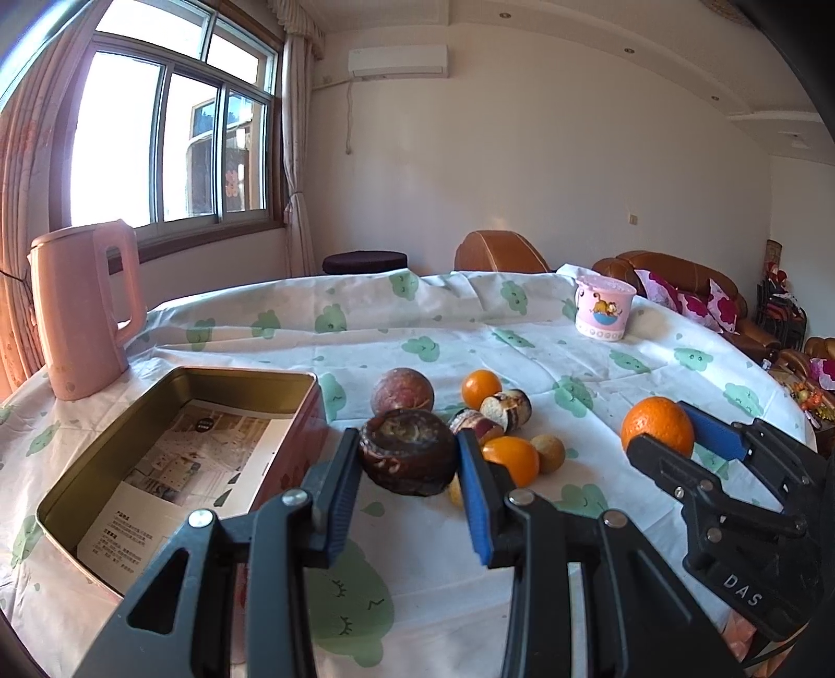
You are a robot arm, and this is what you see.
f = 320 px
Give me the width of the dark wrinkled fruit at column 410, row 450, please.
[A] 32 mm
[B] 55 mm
A
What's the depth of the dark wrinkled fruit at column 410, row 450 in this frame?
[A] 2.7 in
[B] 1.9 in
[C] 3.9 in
C
